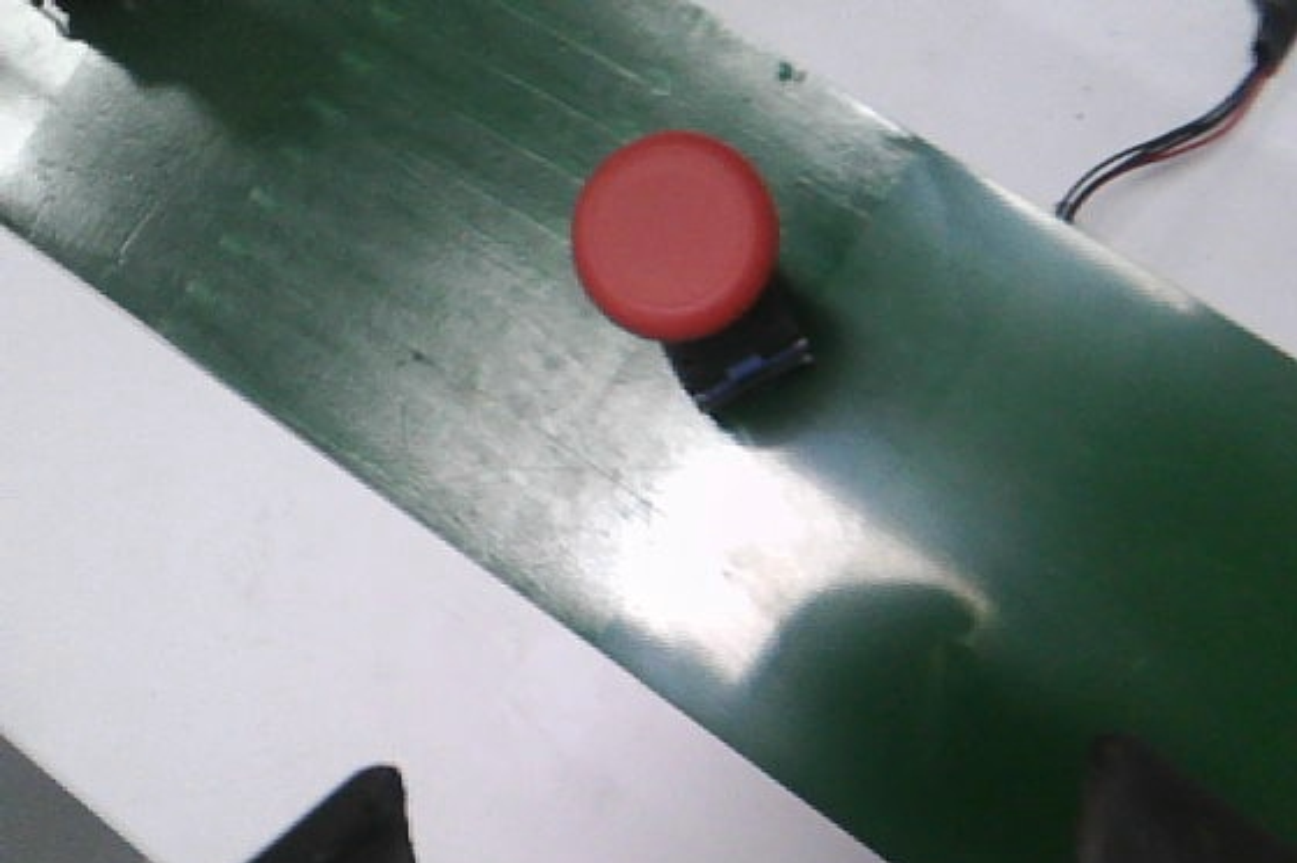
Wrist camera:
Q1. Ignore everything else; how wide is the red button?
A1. 1.4 inches.

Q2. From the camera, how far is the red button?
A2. 7.5 inches.

